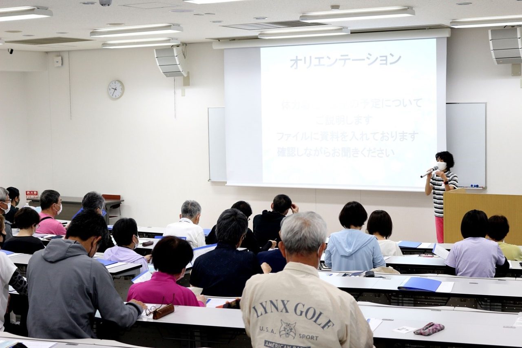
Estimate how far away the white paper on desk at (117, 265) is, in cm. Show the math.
Edge pixels: (108, 269), (125, 262)
Physical size ≈ 13.8 cm
Size in the image = √((125 − 108)² + (269 − 262)²) = 18 px
Focal length ≈ 590 px
Depth = focal length × physical size ÷ size in the image = 590 × 13.8 ÷ 18 = 452.3 cm
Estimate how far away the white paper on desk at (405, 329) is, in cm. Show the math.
Edge pixels: (392, 329), (416, 329)
Physical size ≈ 11.4 cm
Size in the image = 416 − 392 = 24 px
Depth = focal length × physical size ÷ size in the image = 590 × 11.4 ÷ 24 = 280.2 cm
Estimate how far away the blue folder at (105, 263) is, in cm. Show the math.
Edge pixels: (95, 258), (117, 262)
Physical size ≈ 16.9 cm
Size in the image = √((117 − 95)² + (262 − 258)²) = 22 px
Depth = focal length × physical size ÷ size in the image = 590 × 16.9 ÷ 22 = 453.2 cm
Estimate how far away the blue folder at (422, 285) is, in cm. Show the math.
Edge pixels: (397, 288), (441, 282)
Physical size ≈ 27.7 cm
Size in the image = √((441 − 397)² + (288 − 282)²) = 44 px
Depth = focal length × physical size ÷ size in the image = 590 × 27.7 ÷ 44 = 371.4 cm
